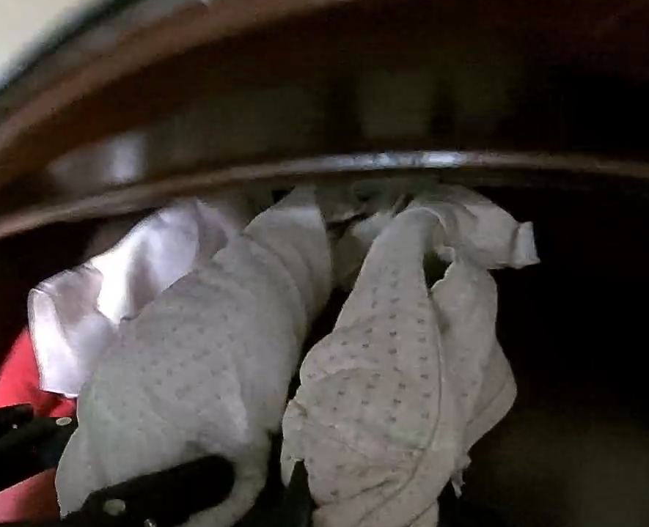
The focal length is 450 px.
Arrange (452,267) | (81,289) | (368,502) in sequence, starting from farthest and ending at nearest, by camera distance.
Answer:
1. (81,289)
2. (452,267)
3. (368,502)

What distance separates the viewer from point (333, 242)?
0.172m

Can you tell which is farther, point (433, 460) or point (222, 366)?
point (222, 366)

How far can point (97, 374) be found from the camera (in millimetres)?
135

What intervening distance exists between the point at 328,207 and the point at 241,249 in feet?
0.129

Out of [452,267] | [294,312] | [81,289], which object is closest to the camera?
[452,267]

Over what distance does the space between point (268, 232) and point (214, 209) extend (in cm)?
6.0

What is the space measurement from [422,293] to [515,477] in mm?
78

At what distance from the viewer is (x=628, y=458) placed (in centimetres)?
11.7

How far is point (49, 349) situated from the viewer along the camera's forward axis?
17.2 cm

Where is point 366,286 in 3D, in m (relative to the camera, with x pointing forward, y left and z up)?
(0.125, -0.012, -0.006)

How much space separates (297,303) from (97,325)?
103 mm

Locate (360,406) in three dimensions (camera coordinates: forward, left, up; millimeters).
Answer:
(99, -8, -32)

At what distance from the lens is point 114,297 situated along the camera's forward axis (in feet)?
0.645

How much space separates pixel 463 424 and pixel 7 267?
12.17 inches

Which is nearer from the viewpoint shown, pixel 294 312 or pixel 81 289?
pixel 294 312

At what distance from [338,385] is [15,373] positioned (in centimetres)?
21.8

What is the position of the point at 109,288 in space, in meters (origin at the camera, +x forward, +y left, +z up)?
(0.199, 0.103, -0.008)

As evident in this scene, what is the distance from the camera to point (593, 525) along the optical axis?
0.362 ft

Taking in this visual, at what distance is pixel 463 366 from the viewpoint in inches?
4.27

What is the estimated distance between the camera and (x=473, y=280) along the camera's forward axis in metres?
0.118

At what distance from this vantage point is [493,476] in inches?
5.25
